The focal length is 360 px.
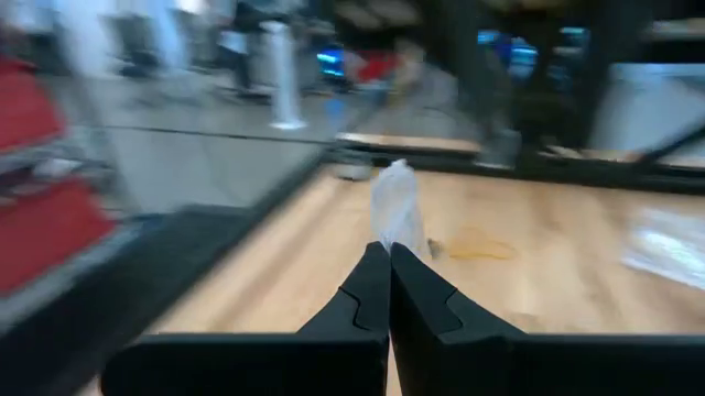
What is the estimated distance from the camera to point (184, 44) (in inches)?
160.95

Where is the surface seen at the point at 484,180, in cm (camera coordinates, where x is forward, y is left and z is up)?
(62.0, -22.4, 3.6)

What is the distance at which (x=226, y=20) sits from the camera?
3877mm

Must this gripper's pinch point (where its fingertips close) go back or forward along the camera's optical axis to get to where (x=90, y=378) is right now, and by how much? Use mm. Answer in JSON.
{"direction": "forward", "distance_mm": 197}

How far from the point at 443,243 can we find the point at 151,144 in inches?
144.09

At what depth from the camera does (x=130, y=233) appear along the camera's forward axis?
1167 mm

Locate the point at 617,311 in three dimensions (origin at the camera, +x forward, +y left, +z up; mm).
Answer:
(347, -257, -109)

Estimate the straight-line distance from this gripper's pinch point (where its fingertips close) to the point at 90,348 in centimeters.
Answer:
34.7

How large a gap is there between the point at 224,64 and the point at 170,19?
74.2 centimetres

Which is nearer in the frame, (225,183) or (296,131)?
(225,183)

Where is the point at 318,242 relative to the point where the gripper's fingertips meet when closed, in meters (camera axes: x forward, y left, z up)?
(0.371, 0.059, -0.036)

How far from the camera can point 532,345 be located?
3.5 centimetres

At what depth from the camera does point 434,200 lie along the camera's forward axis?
0.566 m

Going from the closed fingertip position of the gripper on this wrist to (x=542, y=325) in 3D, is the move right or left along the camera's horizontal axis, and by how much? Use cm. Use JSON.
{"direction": "right", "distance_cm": 16.9}

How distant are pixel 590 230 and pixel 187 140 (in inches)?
144.17

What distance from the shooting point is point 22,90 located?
2.975ft

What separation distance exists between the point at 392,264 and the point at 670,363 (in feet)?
0.193

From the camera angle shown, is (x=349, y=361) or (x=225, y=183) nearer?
(x=349, y=361)

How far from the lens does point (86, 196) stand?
109.3cm

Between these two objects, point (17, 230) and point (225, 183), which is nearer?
point (17, 230)

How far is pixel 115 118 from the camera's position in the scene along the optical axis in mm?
4216

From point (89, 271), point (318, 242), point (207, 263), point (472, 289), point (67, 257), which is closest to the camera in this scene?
point (472, 289)

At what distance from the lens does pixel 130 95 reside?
4.440m

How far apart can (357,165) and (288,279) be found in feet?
0.947

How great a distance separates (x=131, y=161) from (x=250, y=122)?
125.6 cm

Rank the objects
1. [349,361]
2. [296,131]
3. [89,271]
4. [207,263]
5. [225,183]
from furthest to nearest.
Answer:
1. [296,131]
2. [225,183]
3. [89,271]
4. [207,263]
5. [349,361]

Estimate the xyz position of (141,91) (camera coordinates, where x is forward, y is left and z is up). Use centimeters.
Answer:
(443.6, 268.2, 137.6)
